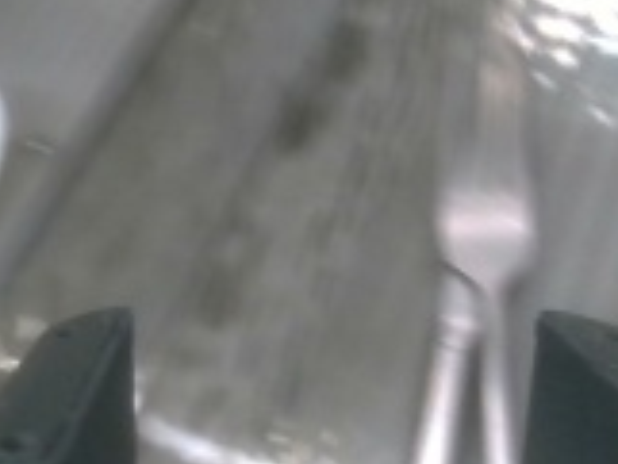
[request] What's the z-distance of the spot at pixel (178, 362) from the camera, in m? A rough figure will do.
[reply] 0.23 m
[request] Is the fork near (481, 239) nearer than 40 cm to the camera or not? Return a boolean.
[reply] True
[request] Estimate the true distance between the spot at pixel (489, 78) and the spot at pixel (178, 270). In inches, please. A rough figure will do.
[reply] 4 in
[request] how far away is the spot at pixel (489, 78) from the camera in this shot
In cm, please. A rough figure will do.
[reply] 26 cm
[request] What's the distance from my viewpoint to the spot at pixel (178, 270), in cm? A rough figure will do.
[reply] 24 cm
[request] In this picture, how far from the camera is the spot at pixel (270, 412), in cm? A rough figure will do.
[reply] 21 cm
